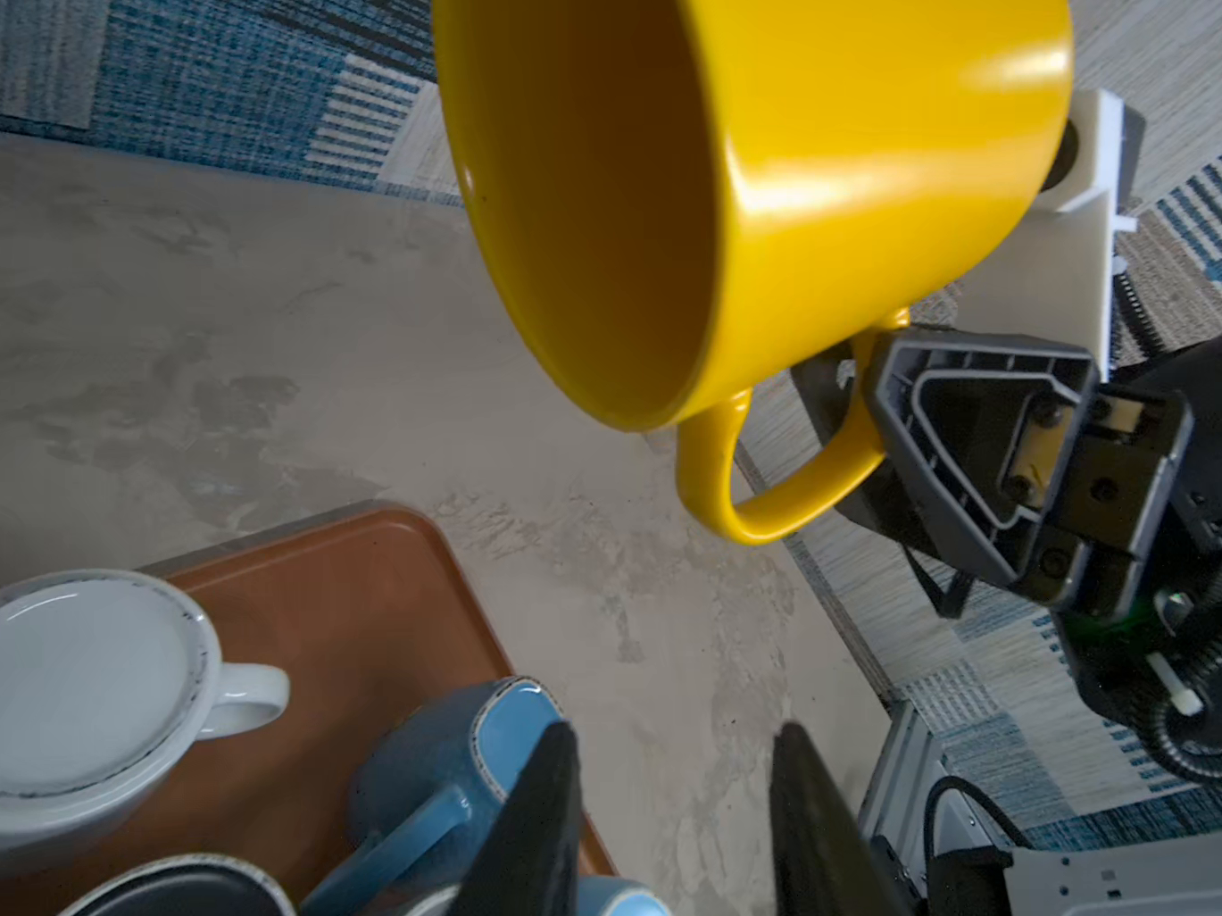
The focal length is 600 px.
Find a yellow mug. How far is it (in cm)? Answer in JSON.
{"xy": [756, 91], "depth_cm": 6.7}
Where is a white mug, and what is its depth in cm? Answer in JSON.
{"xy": [47, 705], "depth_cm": 20.1}
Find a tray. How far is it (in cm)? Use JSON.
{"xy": [345, 601], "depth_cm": 36.0}
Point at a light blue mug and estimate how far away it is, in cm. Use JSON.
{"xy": [428, 791], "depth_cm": 27.0}
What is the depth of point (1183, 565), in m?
0.23
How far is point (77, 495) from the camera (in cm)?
30.2
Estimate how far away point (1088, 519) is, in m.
0.17
